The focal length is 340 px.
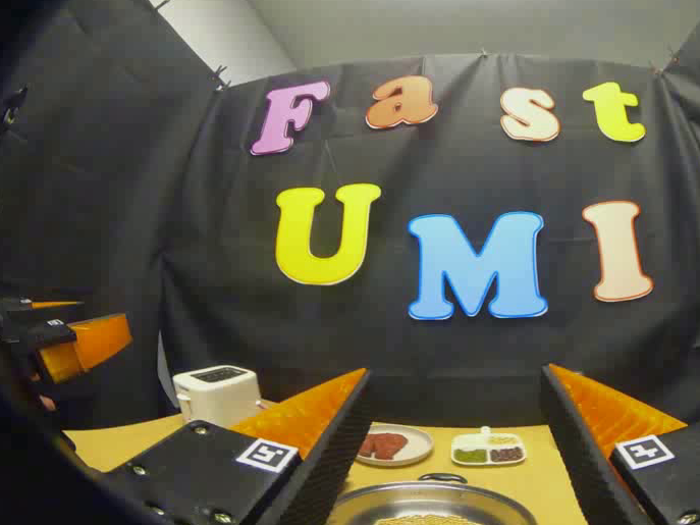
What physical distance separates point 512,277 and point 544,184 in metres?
0.302

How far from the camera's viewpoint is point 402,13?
1551mm

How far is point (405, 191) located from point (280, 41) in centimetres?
213.7

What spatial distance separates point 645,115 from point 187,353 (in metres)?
1.723

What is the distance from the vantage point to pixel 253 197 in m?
1.033

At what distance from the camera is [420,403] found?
776mm

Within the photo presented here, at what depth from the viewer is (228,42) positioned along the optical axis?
5.353ft

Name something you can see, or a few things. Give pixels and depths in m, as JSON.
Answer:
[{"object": "tan table", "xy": [554, 474], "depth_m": 0.411}]

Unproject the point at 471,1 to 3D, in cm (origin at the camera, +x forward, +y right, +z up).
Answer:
(130.5, 57.0, 183.2)

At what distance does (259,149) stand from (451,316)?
871mm

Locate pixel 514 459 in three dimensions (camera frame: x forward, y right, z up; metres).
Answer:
(0.498, 0.287, -0.474)

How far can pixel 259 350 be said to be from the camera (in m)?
0.956

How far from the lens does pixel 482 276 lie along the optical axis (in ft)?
2.480

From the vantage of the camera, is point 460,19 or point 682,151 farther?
point 460,19

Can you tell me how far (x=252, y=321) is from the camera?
0.974m

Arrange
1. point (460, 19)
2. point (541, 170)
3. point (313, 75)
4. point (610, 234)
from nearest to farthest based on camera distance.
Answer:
1. point (610, 234)
2. point (541, 170)
3. point (313, 75)
4. point (460, 19)

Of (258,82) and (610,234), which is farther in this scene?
(258,82)

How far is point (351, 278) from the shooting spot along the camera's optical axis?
88.3 centimetres
